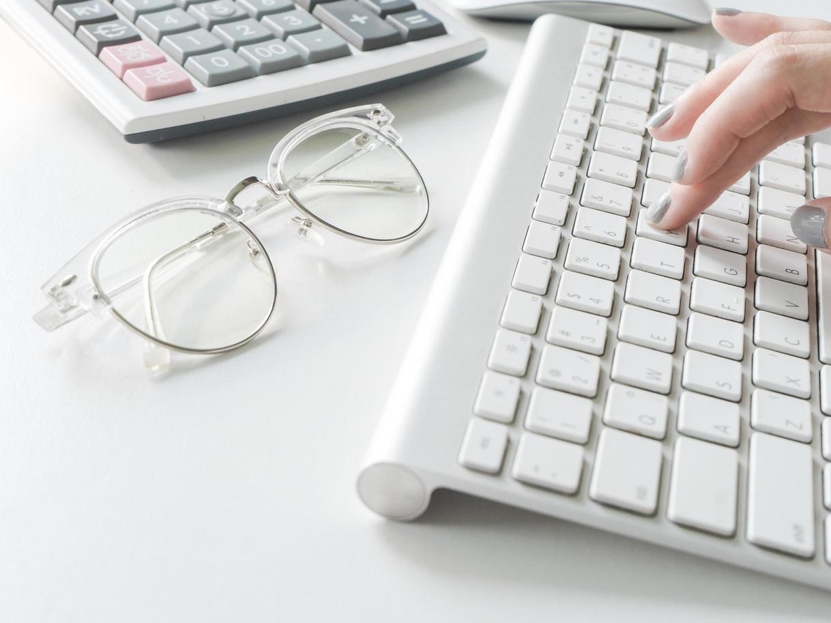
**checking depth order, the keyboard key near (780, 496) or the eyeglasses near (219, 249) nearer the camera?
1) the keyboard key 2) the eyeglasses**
1

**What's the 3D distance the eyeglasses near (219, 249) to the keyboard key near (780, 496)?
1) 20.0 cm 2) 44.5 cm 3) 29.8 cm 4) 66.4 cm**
1

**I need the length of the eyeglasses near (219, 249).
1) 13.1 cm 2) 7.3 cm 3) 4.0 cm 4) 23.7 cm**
1

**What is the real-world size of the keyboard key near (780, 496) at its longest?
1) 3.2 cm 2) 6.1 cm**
1

